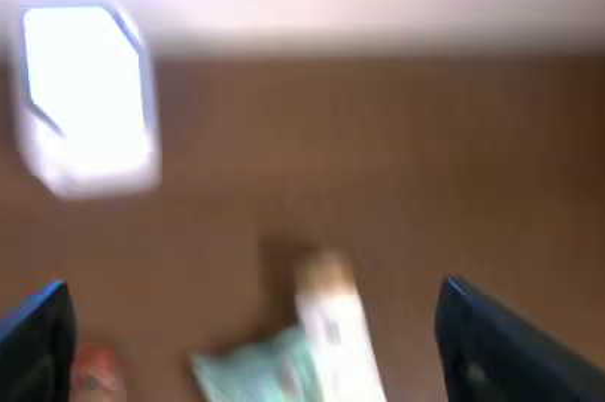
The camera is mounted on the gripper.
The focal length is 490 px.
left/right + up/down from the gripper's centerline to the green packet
0.5 cm right and 23.2 cm down
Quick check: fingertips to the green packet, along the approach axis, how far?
approximately 16.4 cm
